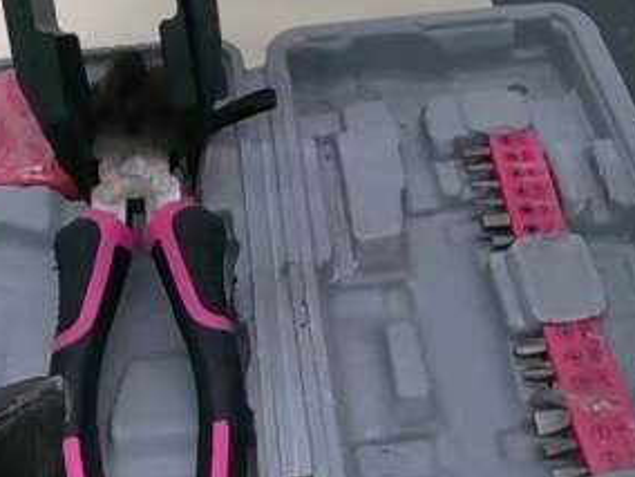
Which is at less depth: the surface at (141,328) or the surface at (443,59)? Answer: the surface at (141,328)
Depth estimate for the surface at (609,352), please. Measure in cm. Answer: about 23.8 cm
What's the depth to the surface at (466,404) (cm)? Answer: about 24.5 cm
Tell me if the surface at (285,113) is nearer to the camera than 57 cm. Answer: yes
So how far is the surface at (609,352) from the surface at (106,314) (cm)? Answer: about 13.8 cm
